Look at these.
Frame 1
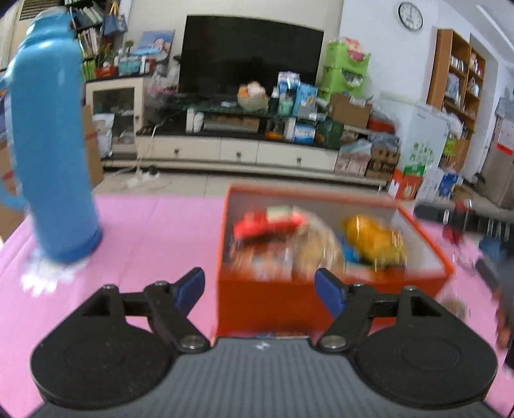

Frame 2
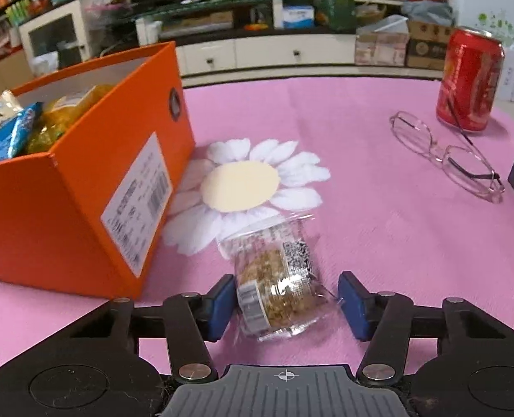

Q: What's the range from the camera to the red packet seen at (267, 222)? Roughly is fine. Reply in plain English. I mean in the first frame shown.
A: Close to 0.3 m.
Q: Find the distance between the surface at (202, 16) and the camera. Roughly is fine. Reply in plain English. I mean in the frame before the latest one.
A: 1.2 m, roughly.
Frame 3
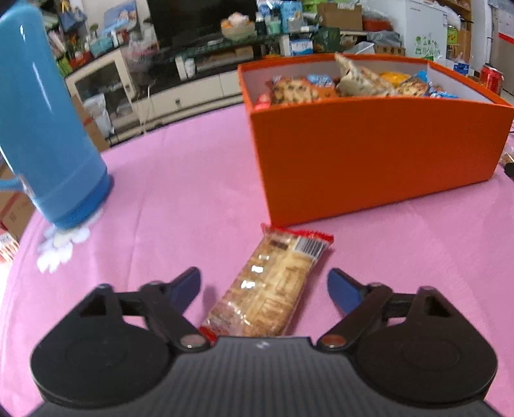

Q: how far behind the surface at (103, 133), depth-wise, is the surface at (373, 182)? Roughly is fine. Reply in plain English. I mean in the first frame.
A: Depth difference is 0.4 m.
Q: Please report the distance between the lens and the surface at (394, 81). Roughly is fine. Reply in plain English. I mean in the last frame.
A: Approximately 0.2 m.
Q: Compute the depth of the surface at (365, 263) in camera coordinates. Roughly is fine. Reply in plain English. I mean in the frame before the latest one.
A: 0.2 m, roughly.
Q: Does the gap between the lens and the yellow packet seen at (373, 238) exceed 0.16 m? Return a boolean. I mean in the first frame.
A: true
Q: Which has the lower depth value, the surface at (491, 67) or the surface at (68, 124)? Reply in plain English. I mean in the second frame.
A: the surface at (68, 124)
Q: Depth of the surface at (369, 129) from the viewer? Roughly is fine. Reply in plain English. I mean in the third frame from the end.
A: Roughly 1.7 m from the viewpoint.
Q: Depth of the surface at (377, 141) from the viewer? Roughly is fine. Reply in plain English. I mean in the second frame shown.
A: Roughly 0.3 m from the viewpoint.
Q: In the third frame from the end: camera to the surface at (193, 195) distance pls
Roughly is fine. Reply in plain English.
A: Its depth is about 1.3 m.
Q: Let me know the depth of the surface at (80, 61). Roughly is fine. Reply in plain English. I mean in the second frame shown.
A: Close to 1.4 m.
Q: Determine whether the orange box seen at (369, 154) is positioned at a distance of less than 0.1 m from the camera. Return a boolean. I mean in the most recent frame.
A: false
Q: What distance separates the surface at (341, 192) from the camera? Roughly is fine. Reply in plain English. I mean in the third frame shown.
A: 0.2 m, roughly.
